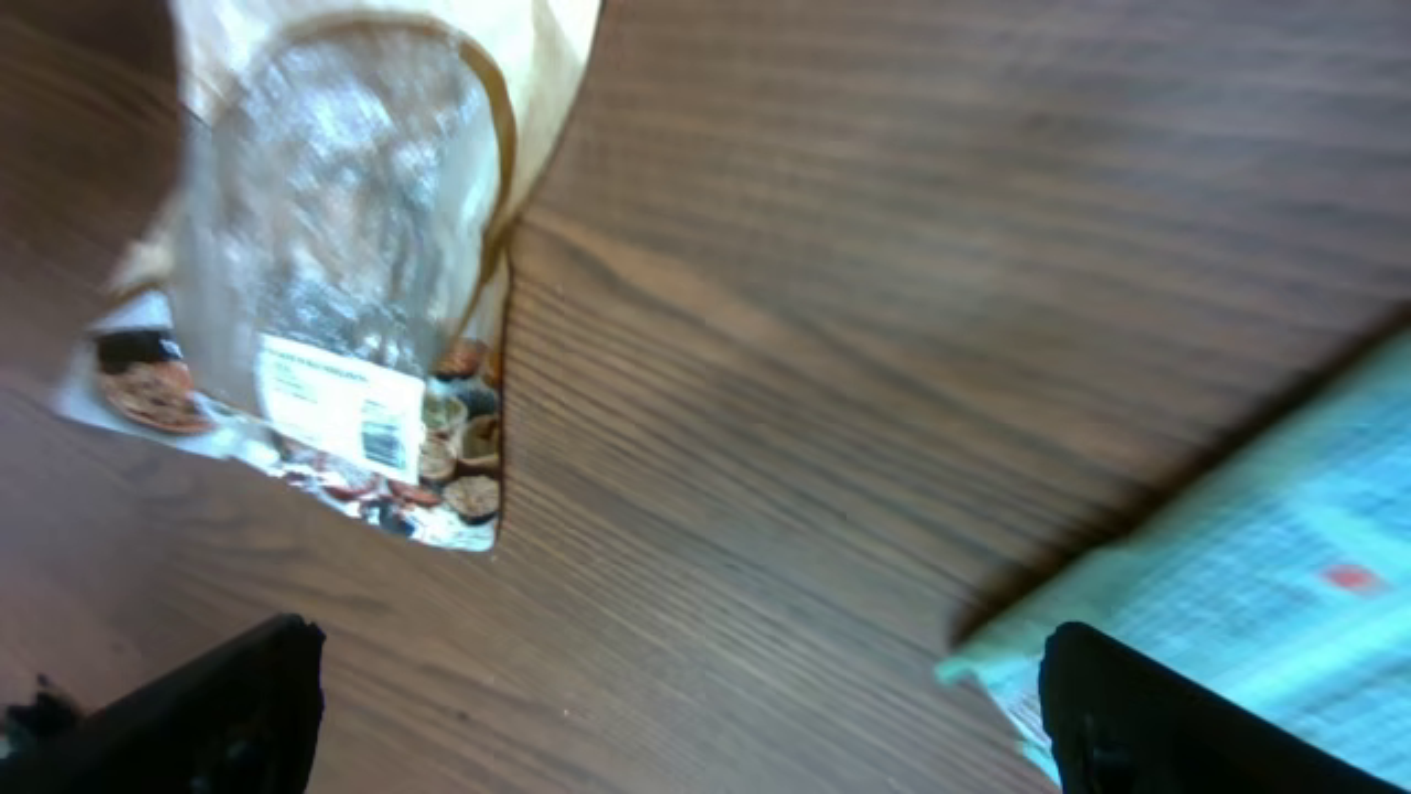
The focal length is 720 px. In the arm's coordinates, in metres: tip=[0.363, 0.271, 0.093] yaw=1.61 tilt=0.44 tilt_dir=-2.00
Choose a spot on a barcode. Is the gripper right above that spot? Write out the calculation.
Barcode: at (384, 451)
Where the gripper would land: (850, 447)
Gap right in the image ≈ -0.136 m
Gap up in the image ≈ -0.013 m
Image right, in the arm's axes = (cos(yaw), sin(yaw)) = (cos(1.61), sin(1.61)) = (-0.039, 0.999)
Image up, in the arm's axes = (-sin(yaw), cos(yaw)) = (-0.999, -0.039)
Move = gap right × image right + gap up × image up = -0.136 × (-0.039, 0.999) + (-0.013) × (-0.999, -0.039) = (0.018, -0.135) m
Target = tip + move = (0.363, 0.271) + (0.018, -0.135) = (0.381, 0.136) m
Length of the move = √(0.018² + (-0.135)²) = 0.136 m
Lined up (within 0.02 m)? 0.136 ≥ 0.02, so no
